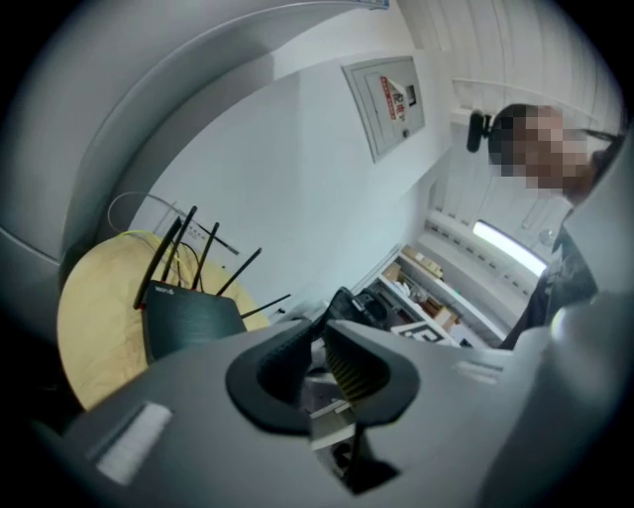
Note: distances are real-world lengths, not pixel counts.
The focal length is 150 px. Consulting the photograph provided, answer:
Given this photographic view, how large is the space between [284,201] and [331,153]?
281 millimetres

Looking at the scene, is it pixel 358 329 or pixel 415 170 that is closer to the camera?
pixel 358 329

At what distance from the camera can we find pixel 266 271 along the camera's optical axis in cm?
70.2

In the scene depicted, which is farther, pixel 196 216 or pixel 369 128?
pixel 369 128

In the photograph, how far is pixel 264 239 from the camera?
0.611 m

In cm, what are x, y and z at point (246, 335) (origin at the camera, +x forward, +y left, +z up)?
(7.4, 4.2, -4.9)

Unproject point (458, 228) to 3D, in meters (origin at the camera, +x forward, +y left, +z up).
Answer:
(1.236, -1.452, 0.228)

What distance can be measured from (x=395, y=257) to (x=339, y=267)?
721 mm

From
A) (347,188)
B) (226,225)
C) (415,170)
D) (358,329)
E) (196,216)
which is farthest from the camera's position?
(415,170)

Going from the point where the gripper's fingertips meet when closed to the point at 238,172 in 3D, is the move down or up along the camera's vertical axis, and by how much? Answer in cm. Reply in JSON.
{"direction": "up", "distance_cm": 31.5}

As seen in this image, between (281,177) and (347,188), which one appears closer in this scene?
(281,177)

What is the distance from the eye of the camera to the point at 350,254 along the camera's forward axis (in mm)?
964

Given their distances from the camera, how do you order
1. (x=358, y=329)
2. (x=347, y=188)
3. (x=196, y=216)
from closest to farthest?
(x=358, y=329)
(x=196, y=216)
(x=347, y=188)

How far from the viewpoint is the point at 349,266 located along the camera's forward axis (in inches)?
40.53

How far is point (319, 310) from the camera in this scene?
116.0cm

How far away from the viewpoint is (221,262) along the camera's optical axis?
1.765 ft

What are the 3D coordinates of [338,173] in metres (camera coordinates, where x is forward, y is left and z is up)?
(0.623, -0.083, 0.345)

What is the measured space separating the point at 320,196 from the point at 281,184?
185 millimetres

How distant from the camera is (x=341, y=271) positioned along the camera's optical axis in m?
1.013

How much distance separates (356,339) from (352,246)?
0.879 metres

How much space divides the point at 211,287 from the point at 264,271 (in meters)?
0.290

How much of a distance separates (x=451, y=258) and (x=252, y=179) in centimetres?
194.9

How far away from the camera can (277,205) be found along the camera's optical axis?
1.865ft

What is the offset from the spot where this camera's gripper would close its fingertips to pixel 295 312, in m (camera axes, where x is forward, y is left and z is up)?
(0.905, 0.179, -0.385)

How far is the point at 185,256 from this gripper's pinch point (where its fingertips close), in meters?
0.529

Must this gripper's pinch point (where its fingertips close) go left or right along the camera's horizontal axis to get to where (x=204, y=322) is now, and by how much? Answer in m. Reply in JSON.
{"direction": "left", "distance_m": 0.260}

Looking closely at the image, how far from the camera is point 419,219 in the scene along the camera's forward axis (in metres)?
1.326
